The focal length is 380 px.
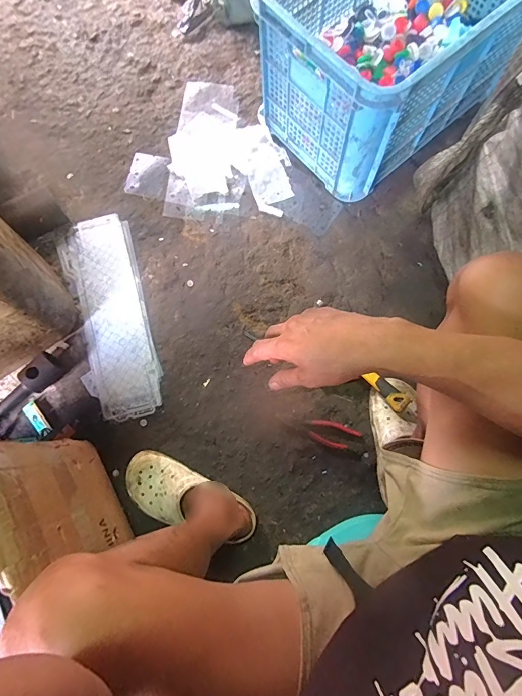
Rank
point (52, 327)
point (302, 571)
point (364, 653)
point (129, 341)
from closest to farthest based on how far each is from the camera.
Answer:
point (364, 653)
point (302, 571)
point (52, 327)
point (129, 341)

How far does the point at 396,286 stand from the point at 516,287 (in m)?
0.494

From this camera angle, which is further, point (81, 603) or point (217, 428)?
point (217, 428)

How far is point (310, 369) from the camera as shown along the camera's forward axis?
370mm

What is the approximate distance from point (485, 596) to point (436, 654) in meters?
0.059

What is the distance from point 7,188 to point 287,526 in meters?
0.953

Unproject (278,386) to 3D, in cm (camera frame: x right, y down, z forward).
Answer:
(1.9, 4.3, 42.1)

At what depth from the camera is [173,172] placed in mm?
900

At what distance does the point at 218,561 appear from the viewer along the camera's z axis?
67.9 cm

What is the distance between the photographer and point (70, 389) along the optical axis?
0.801 metres

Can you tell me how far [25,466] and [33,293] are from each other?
297 millimetres

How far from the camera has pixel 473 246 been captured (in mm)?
663

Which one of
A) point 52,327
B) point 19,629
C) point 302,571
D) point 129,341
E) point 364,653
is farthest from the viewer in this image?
point 129,341

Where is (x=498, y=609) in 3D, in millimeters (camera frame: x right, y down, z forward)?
(166, 183, 265)

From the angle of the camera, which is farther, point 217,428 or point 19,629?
point 217,428

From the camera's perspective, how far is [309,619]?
0.404 meters

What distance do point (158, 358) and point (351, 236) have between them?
0.516m

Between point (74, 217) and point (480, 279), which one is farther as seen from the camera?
point (74, 217)

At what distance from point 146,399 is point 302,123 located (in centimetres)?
67.0

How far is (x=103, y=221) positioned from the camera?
869 mm

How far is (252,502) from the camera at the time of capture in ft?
2.454

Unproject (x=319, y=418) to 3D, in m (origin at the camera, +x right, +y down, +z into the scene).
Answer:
(0.121, 0.147, 0.782)

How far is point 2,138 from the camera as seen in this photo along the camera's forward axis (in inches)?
35.21
